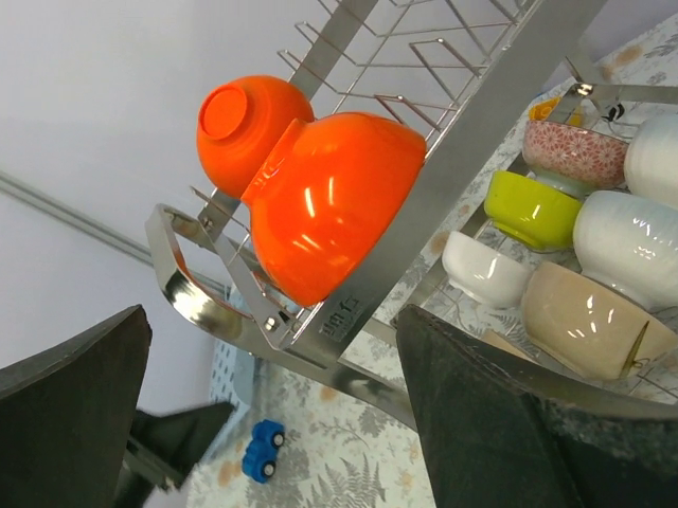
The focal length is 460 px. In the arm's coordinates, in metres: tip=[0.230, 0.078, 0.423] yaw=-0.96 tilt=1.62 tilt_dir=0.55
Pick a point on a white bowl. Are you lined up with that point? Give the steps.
White bowl: pixel (645, 248)
Where the gripper would land, going straight down: below the picture
Offset right in the picture: about 0.086 m
Offset up in the picture: about 0.147 m
Picture right, in the arm's axes = (cos(yaw), sin(yaw)) = (cos(-0.96), sin(-0.96)) = (0.574, -0.819)
Picture up, in the arm's axes = (-sin(yaw), cos(yaw)) = (0.819, 0.574)
Move = offset right * picture right + offset up * picture up = 0.086 * (0.574, -0.819) + 0.147 * (0.819, 0.574) = (0.170, 0.014) m
Target = tip + move = (0.230, 0.078) + (0.170, 0.014) = (0.400, 0.092) m
Length of the move = sqrt(0.170^2 + 0.014^2) = 0.171 m
Lined up (within 0.02 m)? 0.171 >= 0.02, so no
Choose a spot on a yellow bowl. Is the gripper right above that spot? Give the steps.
Yellow bowl: pixel (530, 211)
Where the gripper would land, going straight down: below the picture
Offset right in the picture: about 0.031 m
Offset up in the picture: about 0.249 m
Picture right, in the arm's axes = (cos(yaw), sin(yaw)) = (cos(-0.96), sin(-0.96)) = (0.574, -0.819)
Picture up, in the arm's axes = (-sin(yaw), cos(yaw)) = (0.819, 0.574)
Move = offset right * picture right + offset up * picture up = 0.031 * (0.574, -0.819) + 0.249 * (0.819, 0.574) = (0.222, 0.118) m
Target = tip + move = (0.230, 0.078) + (0.222, 0.118) = (0.452, 0.196) m
Length of the move = sqrt(0.222^2 + 0.118^2) = 0.251 m
Lined up (within 0.02 m)? 0.251 >= 0.02, so no
